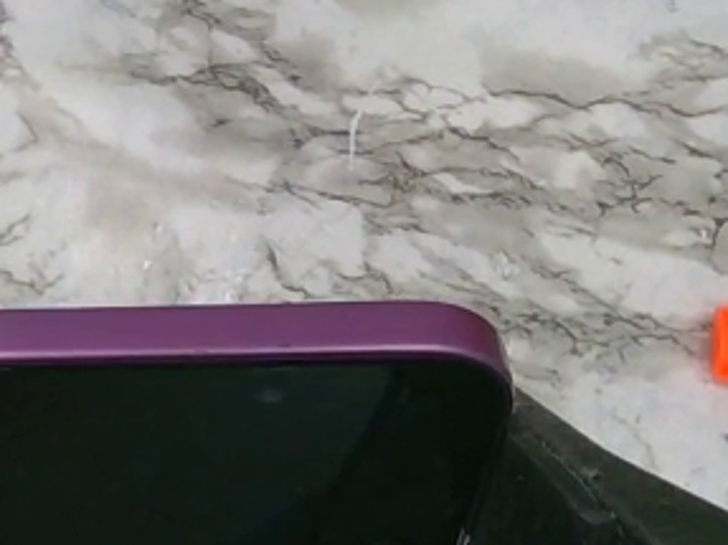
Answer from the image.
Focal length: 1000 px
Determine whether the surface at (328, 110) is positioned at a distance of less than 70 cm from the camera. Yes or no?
yes
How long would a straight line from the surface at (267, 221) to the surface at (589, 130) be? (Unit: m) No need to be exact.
around 0.13 m
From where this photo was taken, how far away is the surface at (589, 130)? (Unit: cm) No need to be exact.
around 40 cm
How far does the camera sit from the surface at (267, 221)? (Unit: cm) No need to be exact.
around 40 cm
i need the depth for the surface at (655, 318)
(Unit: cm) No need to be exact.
around 38 cm
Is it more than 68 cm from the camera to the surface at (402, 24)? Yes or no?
no
